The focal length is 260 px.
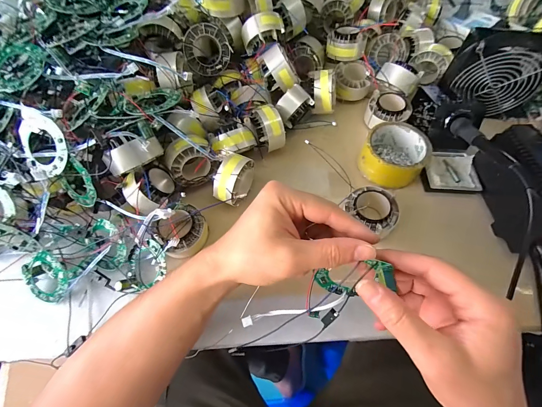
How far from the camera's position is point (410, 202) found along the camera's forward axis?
0.369 meters

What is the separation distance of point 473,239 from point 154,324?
391mm

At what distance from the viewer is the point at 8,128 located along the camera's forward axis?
1.059ft

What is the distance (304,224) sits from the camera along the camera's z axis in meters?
0.240

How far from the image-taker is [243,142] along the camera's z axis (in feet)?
1.201

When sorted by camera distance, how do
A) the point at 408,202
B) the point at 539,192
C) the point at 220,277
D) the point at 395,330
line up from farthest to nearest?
the point at 408,202
the point at 539,192
the point at 220,277
the point at 395,330

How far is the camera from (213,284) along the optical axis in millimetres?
223

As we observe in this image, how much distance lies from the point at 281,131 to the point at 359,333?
0.272 meters

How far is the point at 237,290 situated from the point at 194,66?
0.326m

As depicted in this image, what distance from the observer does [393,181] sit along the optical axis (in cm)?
36.8

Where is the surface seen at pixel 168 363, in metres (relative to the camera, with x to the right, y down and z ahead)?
(-0.094, 0.147, 0.243)

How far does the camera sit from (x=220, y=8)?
1.255 feet

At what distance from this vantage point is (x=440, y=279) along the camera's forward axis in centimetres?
20.0

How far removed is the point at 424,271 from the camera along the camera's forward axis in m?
0.208

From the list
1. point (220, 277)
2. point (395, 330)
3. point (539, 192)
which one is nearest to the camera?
point (395, 330)

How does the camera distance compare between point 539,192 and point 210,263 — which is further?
point 539,192

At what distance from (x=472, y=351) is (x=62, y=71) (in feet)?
1.603

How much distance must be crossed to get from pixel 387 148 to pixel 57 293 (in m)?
0.482

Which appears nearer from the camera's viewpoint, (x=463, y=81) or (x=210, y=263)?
(x=210, y=263)

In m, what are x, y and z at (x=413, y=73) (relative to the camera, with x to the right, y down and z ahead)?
(0.223, -0.205, 0.415)

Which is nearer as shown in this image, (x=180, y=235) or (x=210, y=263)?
(x=210, y=263)

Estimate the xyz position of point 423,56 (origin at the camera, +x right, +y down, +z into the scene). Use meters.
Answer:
(0.257, -0.248, 0.446)

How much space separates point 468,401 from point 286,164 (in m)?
0.319
